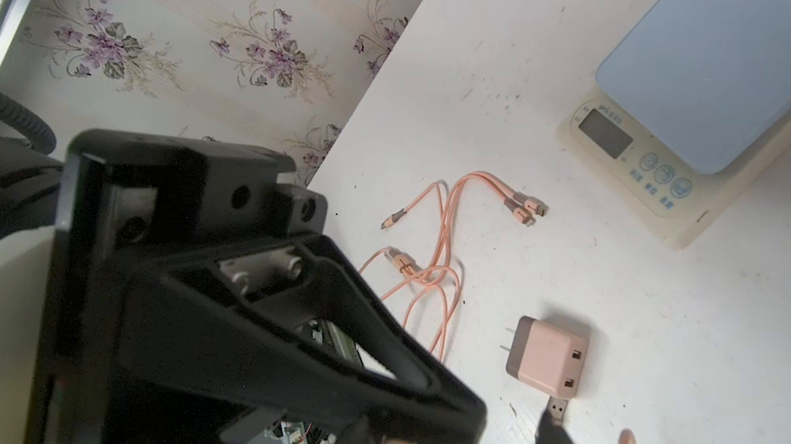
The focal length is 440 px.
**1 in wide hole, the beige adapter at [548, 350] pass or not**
Nope.

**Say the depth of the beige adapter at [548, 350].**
30.0 cm.

